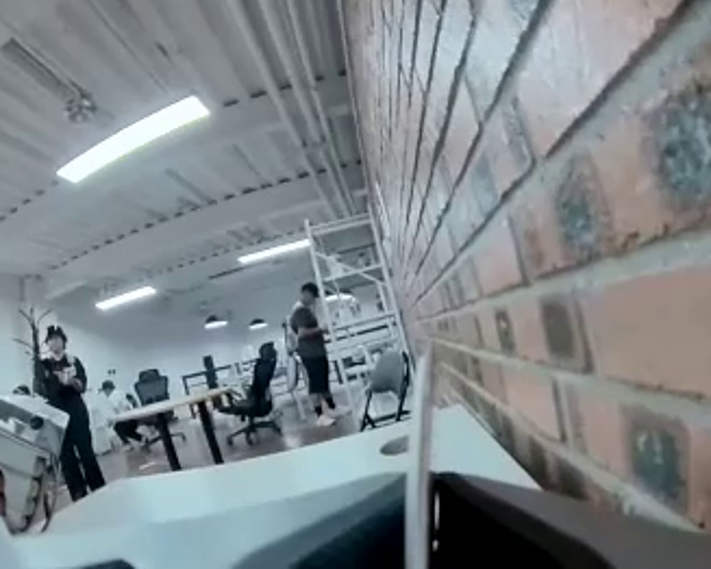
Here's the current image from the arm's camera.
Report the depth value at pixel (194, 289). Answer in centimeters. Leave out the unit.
449.9
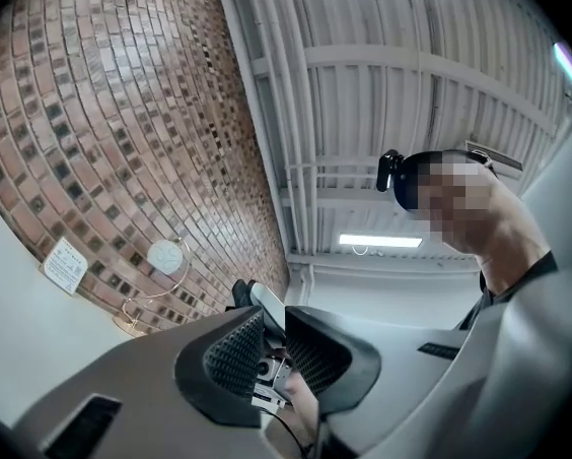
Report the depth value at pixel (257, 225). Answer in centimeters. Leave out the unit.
143.4
